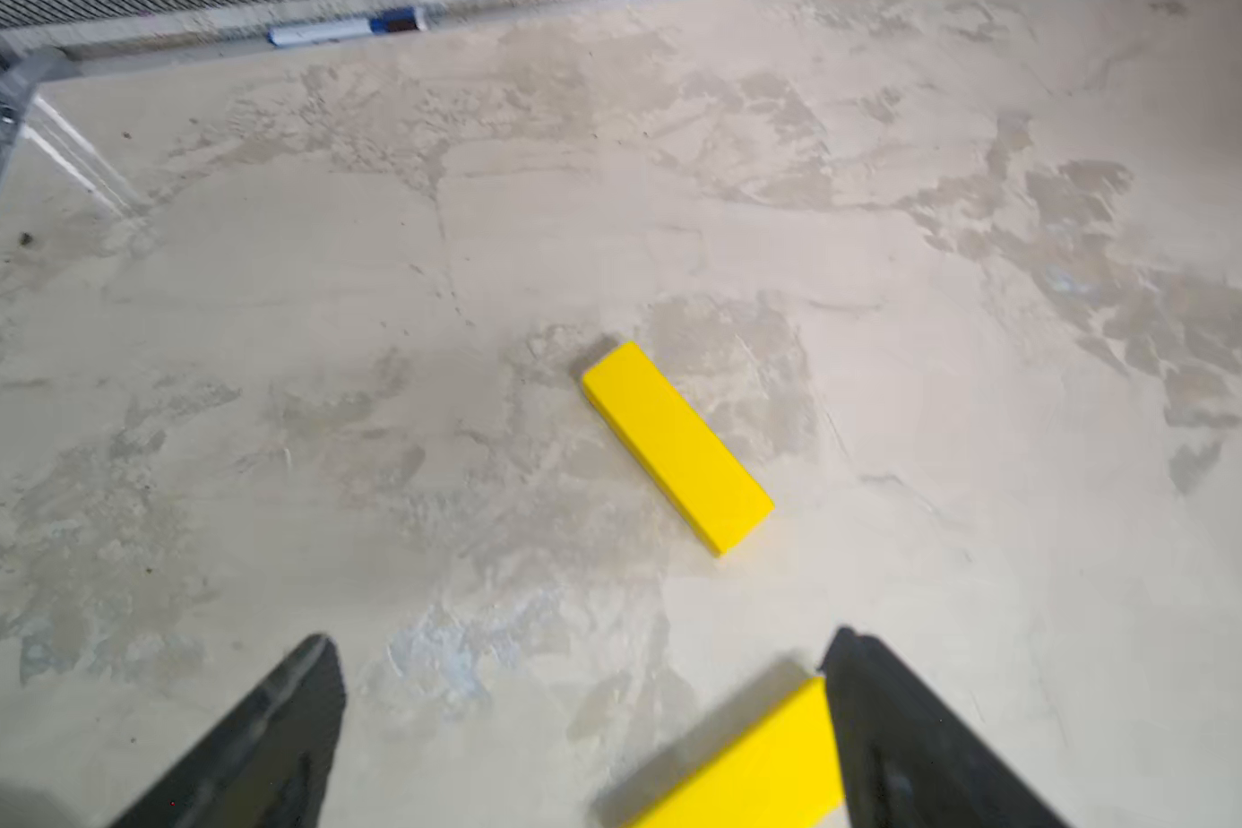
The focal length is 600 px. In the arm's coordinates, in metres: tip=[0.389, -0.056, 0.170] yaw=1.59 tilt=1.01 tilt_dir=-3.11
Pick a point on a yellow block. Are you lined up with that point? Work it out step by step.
Yellow block: pixel (683, 453)
Going straight down, the gripper lands at: (612, 696)
Gap right in the image ≈ 0.030 m
Gap up in the image ≈ 0.082 m
Image right, in the arm's axes = (cos(yaw), sin(yaw)) = (cos(1.59), sin(1.59)) = (-0.019, 1.000)
Image up, in the arm's axes = (-sin(yaw), cos(yaw)) = (-1.000, -0.019)
Move = gap right · image right + gap up · image up = 0.030 · (-0.019, 1.000) + 0.082 · (-1.000, -0.019) = (-0.083, 0.028) m
Target = tip + move = (0.389, -0.056) + (-0.083, 0.028) = (0.306, -0.028) m
Length of the move = √((-0.083)² + 0.028²) = 0.088 m
Lined up (within 0.02 m)? 0.088 ≥ 0.02, so no
